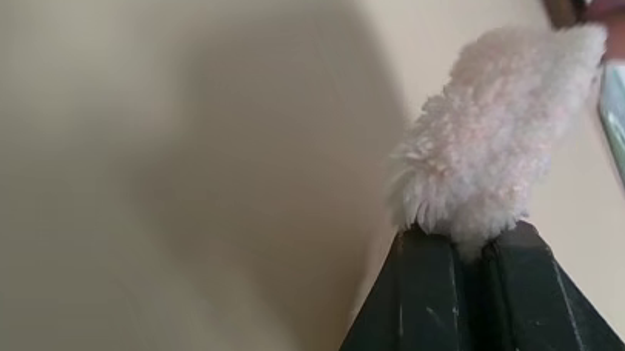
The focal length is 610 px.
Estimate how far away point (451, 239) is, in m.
0.078
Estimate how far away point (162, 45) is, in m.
0.121
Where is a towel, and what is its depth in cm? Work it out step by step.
Pixel: (504, 122)
Edges: (441, 89), (550, 160)
Span in the image = sqrt((550 - 441)^2 + (160 - 89)^2) = 130 px
Physical span ≈ 2.0 cm
Distance from the camera = focal length * physical span / span in the image = 610 * 2.0 / 130 = 9.4 cm
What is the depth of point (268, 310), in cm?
12.2
